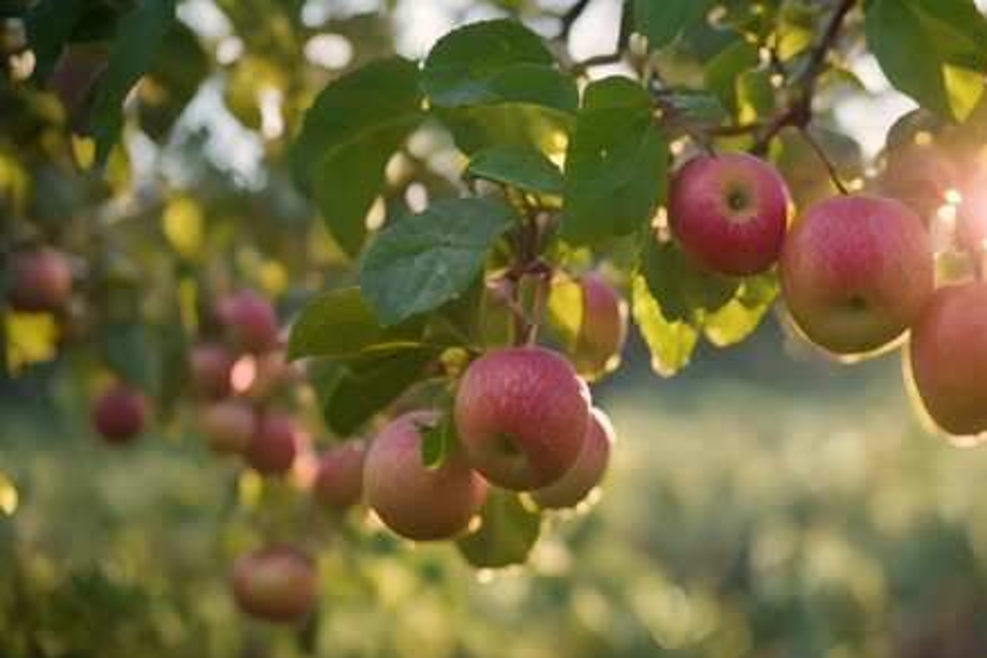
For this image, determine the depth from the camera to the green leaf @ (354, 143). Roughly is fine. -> It's about 108 centimeters away.
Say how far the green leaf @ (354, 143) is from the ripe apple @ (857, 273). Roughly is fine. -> 28 centimeters or so.
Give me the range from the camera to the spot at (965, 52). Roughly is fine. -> Roughly 97 centimeters.
